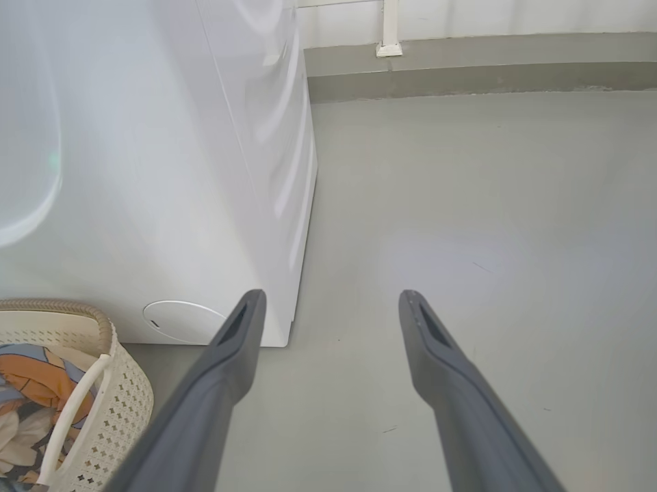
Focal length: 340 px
Query: Depth check: is the washing machine at (157,171) in front of the floor at (534,240) from the camera's point of view? (yes/no)
Result: yes
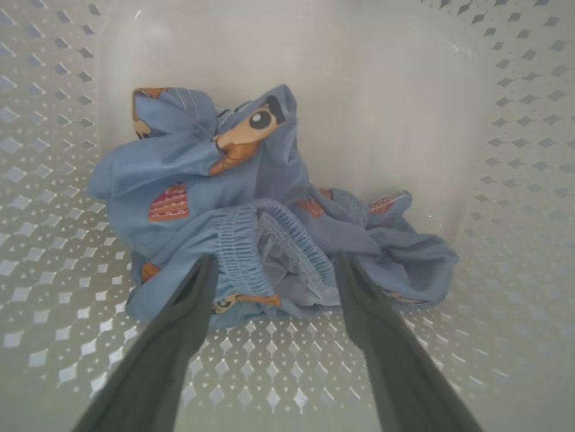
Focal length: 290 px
Query: Depth check: is point (550,76) in front of the clothes at (260,209) from the camera's point of view? (yes/no)
Result: no
